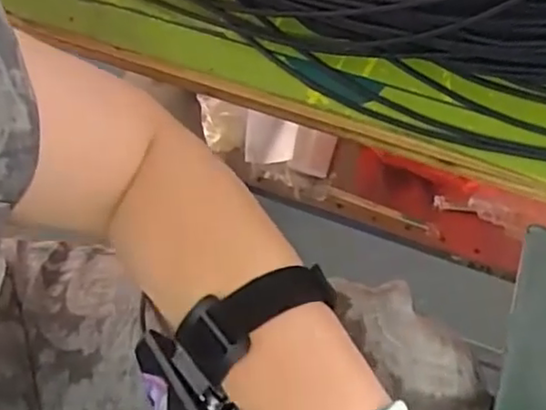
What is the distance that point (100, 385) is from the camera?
0.423 m

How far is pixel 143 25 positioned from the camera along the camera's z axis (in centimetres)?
46.5

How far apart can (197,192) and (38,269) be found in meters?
0.200

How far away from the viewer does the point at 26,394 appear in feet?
1.439

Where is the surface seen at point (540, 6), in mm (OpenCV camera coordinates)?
(155, -114, 344)

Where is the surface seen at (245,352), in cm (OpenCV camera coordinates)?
(-1.2, 6.9, 32.0)

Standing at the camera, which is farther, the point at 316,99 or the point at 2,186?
the point at 316,99

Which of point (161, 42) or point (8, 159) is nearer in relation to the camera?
point (8, 159)

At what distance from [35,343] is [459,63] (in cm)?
34.1

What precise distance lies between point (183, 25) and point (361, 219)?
1.273 feet

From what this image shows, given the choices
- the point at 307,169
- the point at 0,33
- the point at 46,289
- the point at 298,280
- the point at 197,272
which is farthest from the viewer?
the point at 307,169

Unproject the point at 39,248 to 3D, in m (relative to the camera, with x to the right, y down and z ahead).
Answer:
(-0.187, 0.032, 0.542)

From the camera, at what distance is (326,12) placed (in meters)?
0.410

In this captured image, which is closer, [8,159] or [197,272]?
[8,159]

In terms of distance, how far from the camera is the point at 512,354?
35.0cm

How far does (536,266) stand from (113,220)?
0.796ft

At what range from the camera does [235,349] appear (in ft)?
1.051

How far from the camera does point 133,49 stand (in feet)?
1.494

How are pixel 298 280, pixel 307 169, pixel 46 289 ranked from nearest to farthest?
pixel 298 280 < pixel 46 289 < pixel 307 169

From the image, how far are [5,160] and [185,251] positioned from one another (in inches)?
4.65

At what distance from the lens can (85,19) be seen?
47.4cm

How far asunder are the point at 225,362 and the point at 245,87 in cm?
18.9

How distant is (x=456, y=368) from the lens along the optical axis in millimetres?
359
